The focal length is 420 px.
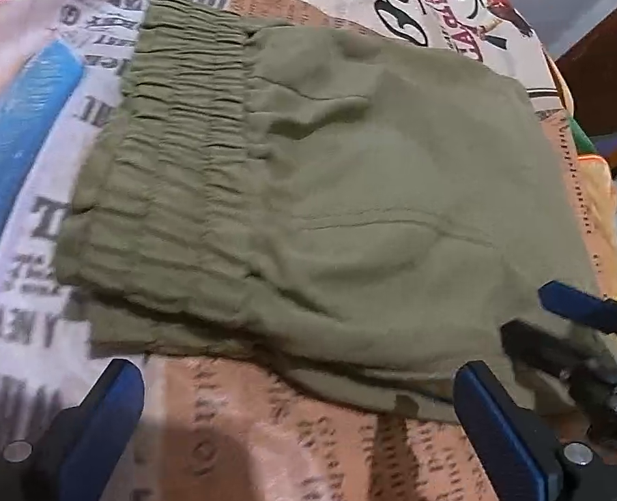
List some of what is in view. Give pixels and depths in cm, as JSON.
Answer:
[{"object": "olive-green pants", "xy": [332, 195], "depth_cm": 16.4}]

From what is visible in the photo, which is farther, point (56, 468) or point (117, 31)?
point (117, 31)

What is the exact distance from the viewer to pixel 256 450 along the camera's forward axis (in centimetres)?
11.0

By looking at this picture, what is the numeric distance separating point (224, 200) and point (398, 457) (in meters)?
0.107

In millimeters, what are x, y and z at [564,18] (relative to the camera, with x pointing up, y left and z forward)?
(1277, -1415, 1726)

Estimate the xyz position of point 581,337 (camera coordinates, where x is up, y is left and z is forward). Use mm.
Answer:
(-49, -157, 200)

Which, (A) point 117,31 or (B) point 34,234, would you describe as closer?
(B) point 34,234

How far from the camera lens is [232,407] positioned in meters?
0.115

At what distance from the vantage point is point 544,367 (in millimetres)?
159

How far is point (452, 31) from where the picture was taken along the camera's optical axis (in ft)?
1.373

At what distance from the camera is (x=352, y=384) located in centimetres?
13.4

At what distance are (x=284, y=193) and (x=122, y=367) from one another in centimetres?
8.9

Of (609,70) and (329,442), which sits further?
(609,70)

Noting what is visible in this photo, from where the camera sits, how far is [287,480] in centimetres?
10.8

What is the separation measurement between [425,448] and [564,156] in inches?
16.41

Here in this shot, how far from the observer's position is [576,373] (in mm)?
144

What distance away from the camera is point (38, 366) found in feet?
0.324

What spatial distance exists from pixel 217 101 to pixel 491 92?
28.9cm
